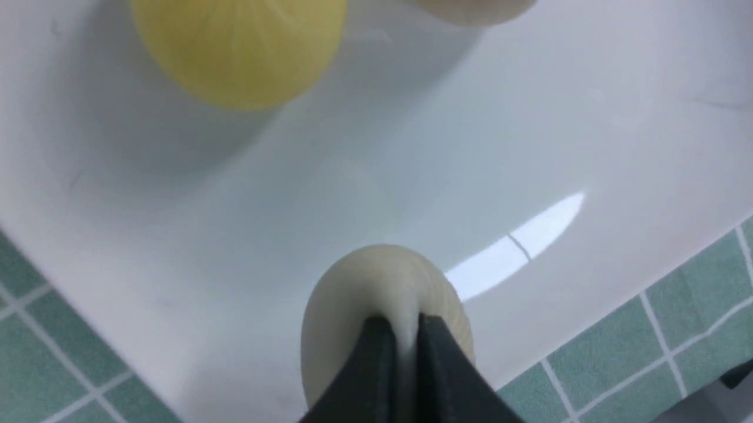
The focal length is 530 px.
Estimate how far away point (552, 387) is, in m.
0.224
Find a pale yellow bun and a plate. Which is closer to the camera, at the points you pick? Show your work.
Pale yellow bun: at (235, 47), depth ≈ 12.1 cm
Plate: at (529, 118), depth ≈ 19.0 cm
Comparison: 12.1 < 19.0
Closer: pale yellow bun
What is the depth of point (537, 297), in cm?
20.3
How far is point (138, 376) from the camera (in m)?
0.178
